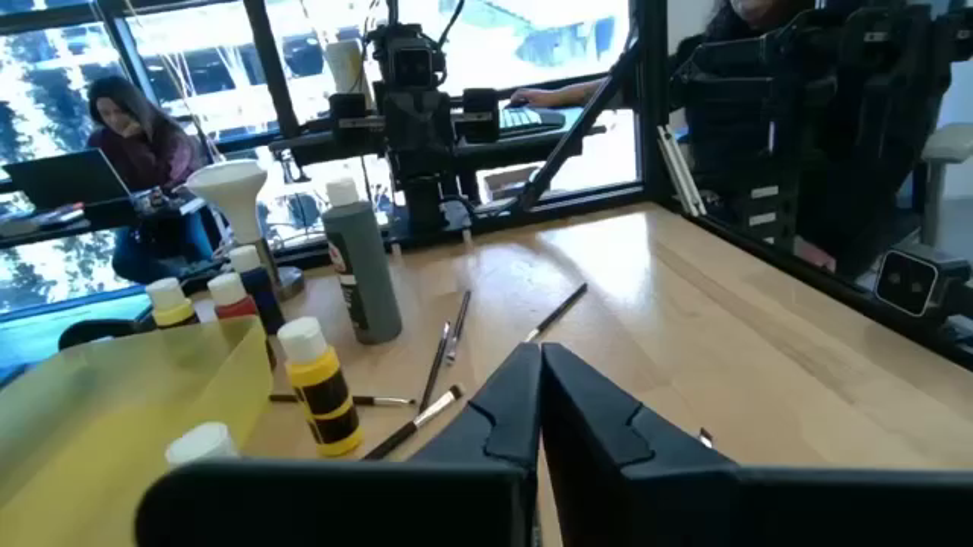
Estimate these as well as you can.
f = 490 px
> Say the robot moves its gripper 0.1 m forward in the direction it's pointing. Would the fingertips end up short of where they'd be level with the white cap @ 298,335? Return a boolean.
True
> To open up space between the gripper and the white cap @ 298,335, which way should the gripper move sideways?
Right
> Hey, the gripper's getting a bit close to the small yellow bottle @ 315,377 — which way should it scoot sideways to line up?
Left
